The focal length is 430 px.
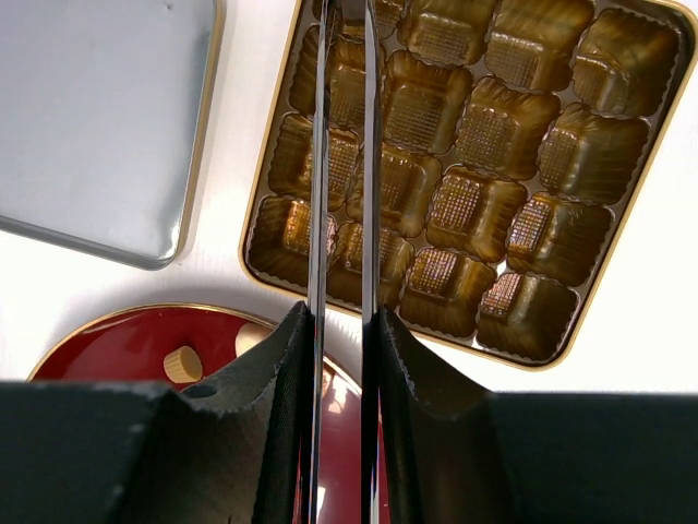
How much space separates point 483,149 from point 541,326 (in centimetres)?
10.6

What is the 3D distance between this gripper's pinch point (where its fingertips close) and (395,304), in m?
0.102

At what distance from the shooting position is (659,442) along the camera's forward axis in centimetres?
3.2

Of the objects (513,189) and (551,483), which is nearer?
(551,483)

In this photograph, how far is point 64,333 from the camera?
0.313 meters

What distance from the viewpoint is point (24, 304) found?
0.312 m

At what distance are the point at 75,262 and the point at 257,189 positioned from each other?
172mm

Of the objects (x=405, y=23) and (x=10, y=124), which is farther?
(x=10, y=124)

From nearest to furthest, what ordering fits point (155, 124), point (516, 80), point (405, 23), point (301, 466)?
point (301, 466)
point (405, 23)
point (516, 80)
point (155, 124)

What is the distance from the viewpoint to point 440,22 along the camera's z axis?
0.737 ft

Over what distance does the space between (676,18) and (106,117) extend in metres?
0.316

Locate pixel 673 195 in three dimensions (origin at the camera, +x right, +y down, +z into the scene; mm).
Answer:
(188, -38, 246)

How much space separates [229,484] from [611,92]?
0.270 metres

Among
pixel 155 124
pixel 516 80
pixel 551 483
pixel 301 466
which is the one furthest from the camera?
pixel 155 124

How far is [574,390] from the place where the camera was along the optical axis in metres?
0.285

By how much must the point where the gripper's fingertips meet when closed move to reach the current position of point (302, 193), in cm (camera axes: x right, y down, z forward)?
(-2.6, -5.8, 10.3)

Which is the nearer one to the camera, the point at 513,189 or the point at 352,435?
the point at 513,189

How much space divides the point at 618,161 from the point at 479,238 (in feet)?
0.264

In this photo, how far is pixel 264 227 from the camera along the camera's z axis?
235 mm

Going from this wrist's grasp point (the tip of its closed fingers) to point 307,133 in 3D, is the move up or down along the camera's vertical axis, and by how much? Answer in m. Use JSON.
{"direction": "up", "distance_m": 0.088}

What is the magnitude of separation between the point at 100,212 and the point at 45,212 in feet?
0.139

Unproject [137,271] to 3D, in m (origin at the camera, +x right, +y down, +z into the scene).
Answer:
(-0.148, 0.007, 0.296)

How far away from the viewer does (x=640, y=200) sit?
0.249 m

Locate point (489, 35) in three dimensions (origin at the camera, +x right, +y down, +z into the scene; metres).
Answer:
(0.065, -0.107, 0.200)

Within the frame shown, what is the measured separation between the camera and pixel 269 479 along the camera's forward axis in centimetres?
6.4

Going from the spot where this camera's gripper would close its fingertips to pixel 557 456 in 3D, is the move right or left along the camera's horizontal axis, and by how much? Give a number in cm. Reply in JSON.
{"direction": "right", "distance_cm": 1.8}

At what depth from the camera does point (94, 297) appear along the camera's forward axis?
0.304 meters
